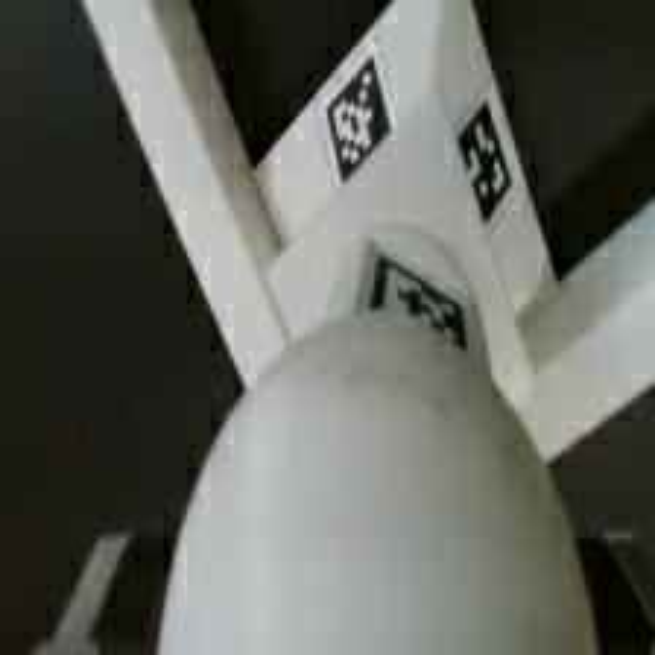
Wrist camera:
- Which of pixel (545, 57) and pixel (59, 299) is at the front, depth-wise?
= pixel (545, 57)
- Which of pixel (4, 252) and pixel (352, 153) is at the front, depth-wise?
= pixel (352, 153)
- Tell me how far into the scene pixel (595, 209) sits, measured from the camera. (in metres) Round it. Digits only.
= 0.18
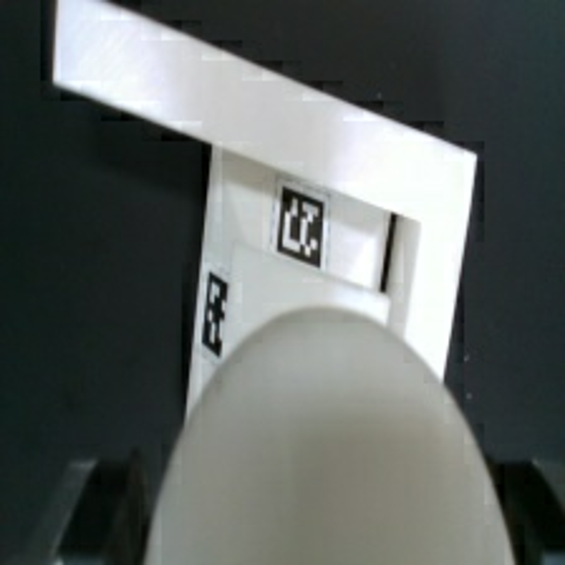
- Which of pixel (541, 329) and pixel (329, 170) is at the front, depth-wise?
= pixel (329, 170)
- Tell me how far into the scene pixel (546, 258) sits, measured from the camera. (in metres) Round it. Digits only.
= 0.21
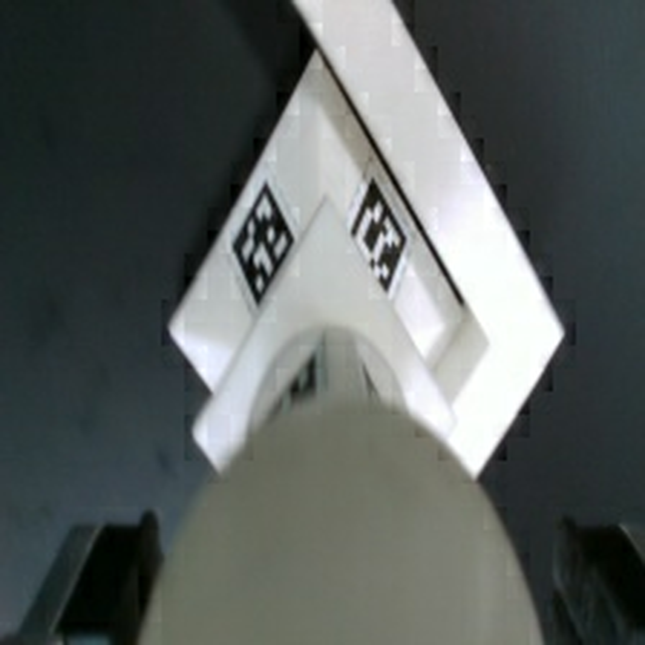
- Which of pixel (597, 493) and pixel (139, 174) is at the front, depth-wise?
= pixel (139, 174)
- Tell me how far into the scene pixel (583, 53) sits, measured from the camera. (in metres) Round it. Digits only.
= 0.18
